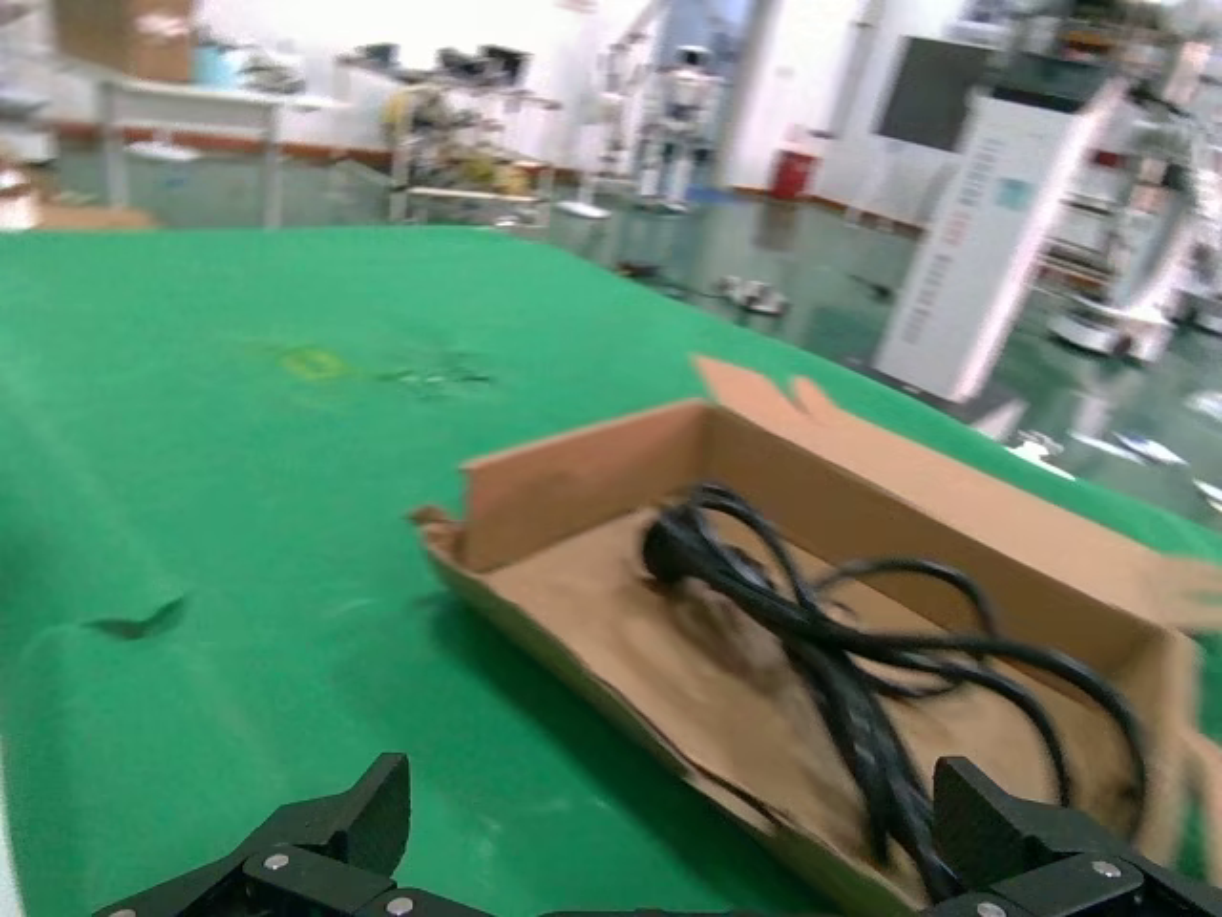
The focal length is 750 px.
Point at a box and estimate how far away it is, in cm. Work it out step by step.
Pixel: (142, 39)
Opposite edges: (58, 41), (193, 41)
Apparent size = 193 - 58 = 135 px
True size ≈ 54.2 cm
Depth = focal length · true size / apparent size = 750 · 54.2 / 135 = 301.1 cm
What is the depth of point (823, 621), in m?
0.272
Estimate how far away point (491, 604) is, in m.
0.272
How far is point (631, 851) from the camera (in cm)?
22.9
